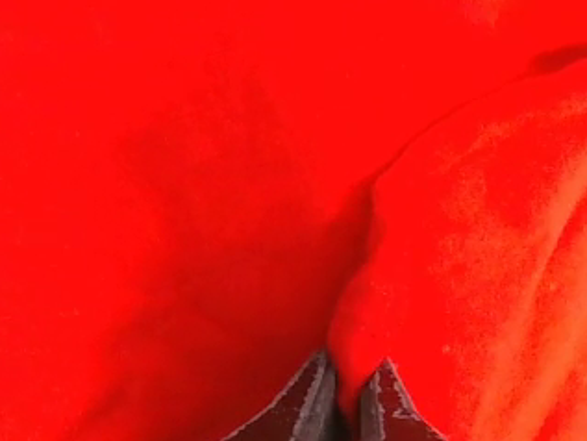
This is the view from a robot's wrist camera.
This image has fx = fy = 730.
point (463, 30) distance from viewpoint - 14.7 centimetres
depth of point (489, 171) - 15.1 centimetres
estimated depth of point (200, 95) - 13.2 centimetres
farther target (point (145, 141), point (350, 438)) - point (145, 141)
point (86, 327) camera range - 13.4 centimetres
